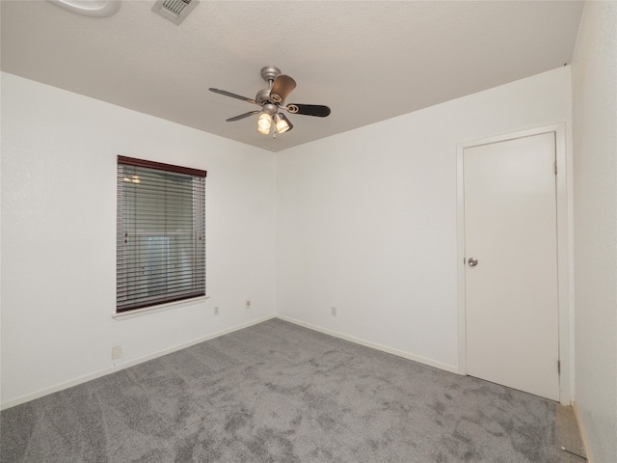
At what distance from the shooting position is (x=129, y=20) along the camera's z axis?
1.64 m

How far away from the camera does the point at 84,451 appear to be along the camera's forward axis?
5.48 feet

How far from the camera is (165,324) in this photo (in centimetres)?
307

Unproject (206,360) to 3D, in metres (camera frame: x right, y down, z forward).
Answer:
(-1.11, 1.41, 2.87)

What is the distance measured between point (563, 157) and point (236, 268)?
3718 mm

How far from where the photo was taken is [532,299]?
2223 millimetres

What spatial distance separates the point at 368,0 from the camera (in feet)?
4.88

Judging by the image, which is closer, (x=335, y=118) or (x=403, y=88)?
(x=403, y=88)

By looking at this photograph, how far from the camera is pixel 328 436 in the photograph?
1783mm

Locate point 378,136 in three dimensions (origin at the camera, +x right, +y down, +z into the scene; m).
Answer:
(0.84, -1.14, 3.15)

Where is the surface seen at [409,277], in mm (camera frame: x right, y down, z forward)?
(1116, 507, 2906)

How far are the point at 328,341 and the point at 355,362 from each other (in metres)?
0.60

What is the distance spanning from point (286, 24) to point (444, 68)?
4.31 feet

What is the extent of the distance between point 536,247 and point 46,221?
423 centimetres

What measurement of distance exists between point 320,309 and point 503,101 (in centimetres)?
310

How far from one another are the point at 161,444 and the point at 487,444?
6.97ft

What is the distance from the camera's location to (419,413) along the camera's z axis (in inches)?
78.5

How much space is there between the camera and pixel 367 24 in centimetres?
166

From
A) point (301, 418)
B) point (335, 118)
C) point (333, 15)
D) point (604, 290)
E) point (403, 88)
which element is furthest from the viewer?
point (335, 118)

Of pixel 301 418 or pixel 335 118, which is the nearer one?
pixel 301 418

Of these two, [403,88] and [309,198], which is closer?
[403,88]

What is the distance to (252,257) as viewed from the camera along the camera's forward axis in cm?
404

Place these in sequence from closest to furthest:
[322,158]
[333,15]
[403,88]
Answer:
[333,15] → [403,88] → [322,158]
